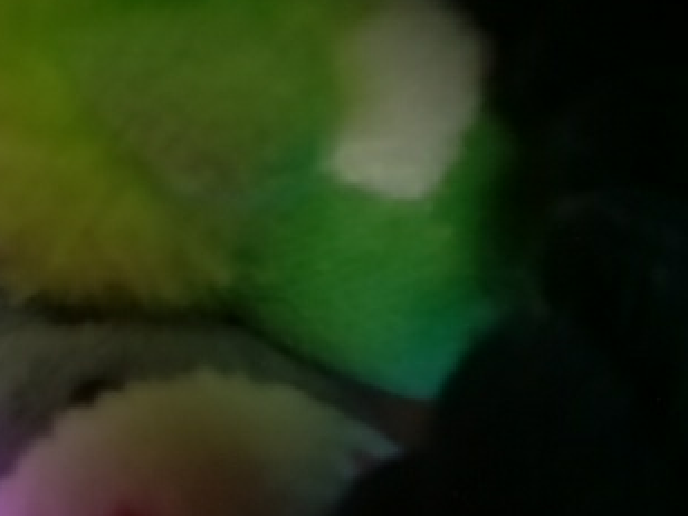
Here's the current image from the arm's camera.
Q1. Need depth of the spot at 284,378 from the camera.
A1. about 53 millimetres

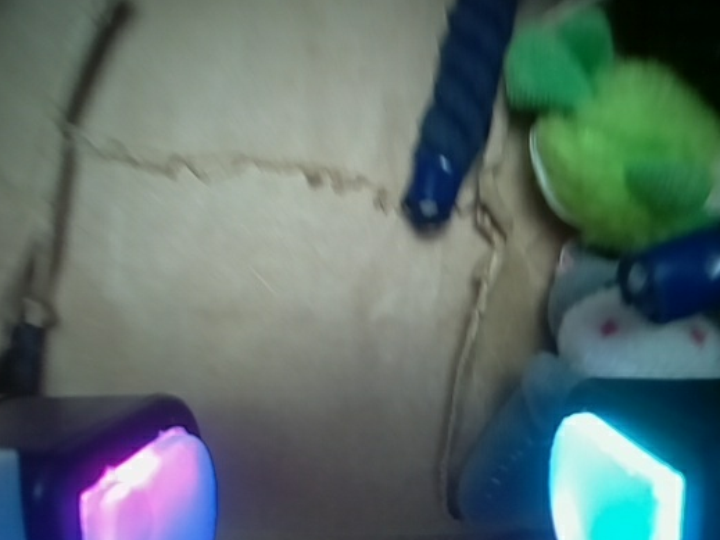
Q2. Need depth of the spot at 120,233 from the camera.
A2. about 108 millimetres

